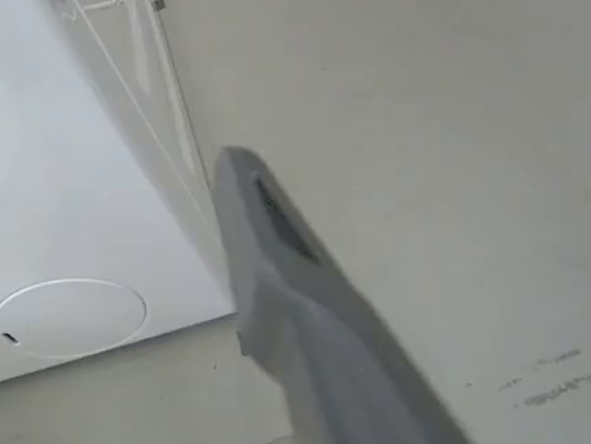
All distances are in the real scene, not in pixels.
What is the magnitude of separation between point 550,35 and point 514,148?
12.2 cm

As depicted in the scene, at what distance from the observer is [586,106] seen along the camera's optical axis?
2.008 feet

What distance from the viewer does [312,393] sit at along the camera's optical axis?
81mm

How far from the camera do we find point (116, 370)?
1.828 ft

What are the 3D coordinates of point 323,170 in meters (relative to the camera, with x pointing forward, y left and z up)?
(0.632, -0.022, 0.046)

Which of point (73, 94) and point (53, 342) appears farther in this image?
point (53, 342)

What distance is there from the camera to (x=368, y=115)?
652 mm

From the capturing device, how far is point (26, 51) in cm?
29.0

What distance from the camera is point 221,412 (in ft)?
1.74

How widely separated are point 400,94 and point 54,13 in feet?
1.38

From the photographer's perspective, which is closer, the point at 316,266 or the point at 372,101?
the point at 316,266

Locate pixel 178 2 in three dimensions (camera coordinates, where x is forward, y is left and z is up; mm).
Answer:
(815, 135, 270)

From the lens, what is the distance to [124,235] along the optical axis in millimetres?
422

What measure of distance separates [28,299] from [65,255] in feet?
0.18

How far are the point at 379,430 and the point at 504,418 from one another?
0.45 m

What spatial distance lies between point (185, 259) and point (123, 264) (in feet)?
0.14

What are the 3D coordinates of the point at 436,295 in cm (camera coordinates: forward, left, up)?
(55.4, -9.4, -5.0)

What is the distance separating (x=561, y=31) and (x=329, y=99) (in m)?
0.19

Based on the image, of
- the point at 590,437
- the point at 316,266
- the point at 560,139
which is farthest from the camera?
the point at 560,139

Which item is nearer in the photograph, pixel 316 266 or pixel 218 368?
pixel 316 266

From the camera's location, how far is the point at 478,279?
55.5 centimetres

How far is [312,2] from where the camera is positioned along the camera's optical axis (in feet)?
2.46

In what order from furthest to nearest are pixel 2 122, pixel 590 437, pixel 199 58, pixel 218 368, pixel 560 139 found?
pixel 199 58 → pixel 560 139 → pixel 218 368 → pixel 590 437 → pixel 2 122
